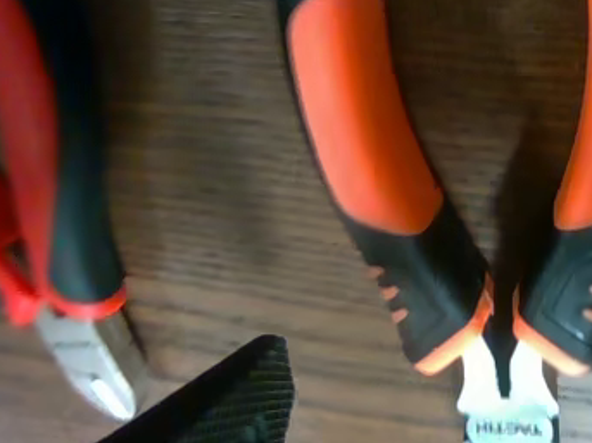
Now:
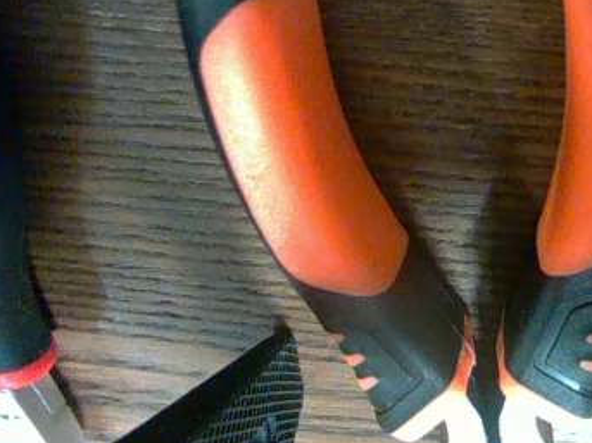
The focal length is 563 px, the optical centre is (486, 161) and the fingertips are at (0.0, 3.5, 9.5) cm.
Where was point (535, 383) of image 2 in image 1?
[544, 328]
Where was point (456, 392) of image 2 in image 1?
[473, 332]
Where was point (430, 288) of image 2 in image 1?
[457, 240]
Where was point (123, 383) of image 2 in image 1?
[178, 327]
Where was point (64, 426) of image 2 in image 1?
[132, 360]
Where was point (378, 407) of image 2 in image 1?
[405, 338]
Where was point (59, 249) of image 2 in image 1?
[127, 207]
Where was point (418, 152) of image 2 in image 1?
[456, 117]
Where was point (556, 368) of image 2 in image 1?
[562, 316]
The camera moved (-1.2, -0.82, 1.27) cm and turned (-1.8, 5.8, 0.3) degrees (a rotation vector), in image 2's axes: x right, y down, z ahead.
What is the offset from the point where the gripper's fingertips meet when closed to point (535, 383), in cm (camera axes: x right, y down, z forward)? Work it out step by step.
Same point in image 1: (544, 328)
Lens distortion: small
Without the rotation = (544, 328) rotated by (1.8, -5.8, -0.3) degrees = (487, 308)
Shift in y = 308 - 383 = -75 px
Pixels from centre = 308 - 161 = 147 px
Depth = (focal length * move down - pixels from centre * move ahead) / shift = (563 * (-0.82) - 147 * 1.27) / (-75) = (-461.66 - 186.69) / (-75) = -648.35 / (-75) = 8.6 cm
Right of the camera = (x - centre x) * depth / focal length = (535 - 486) * 8.6 / 563 = 0.7 cm
Down from the camera = (y - centre y) * depth / focal length = (383 - 161) * 8.6 / 563 = 3.4 cm
From the fingertips = (right, down, depth) - fingertips = (0.7, 3.4, 8.6) - (0.0, 3.5, 9.5) = (0.7, -0.1, -0.9) cm
Is that point where the fingertips would close? yes
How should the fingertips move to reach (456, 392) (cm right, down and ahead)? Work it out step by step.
Same point in image 1: (473, 332)
Lens distortion: small
Without the rotation = (473, 332) rotated by (1.8, -5.8, -0.3) degrees = (417, 314)
Shift in y = 314 - 392 = -78 px
Pixels from centre = 314 - 161 = 153 px
Depth = (focal length * move down - pixels from centre * move ahead) / shift = (563 * (-0.82) - 153 * 1.27) / (-78) = (-461.66 - 194.31) / (-78) = -655.97 / (-78) = 8.4 cm
Right of the camera = (x - centre x) * depth / focal length = (456 - 486) * 8.4 / 563 = -0.4 cm
Down from the camera = (y - centre y) * depth / focal length = (392 - 161) * 8.4 / 563 = 3.4 cm
From the fingertips = (right, down, depth) - fingertips = (-0.4, 3.4, 8.4) - (0.0, 3.5, 9.5) = (-0.4, -0.1, -1.1) cm
Is that point where the fingertips would close? yes
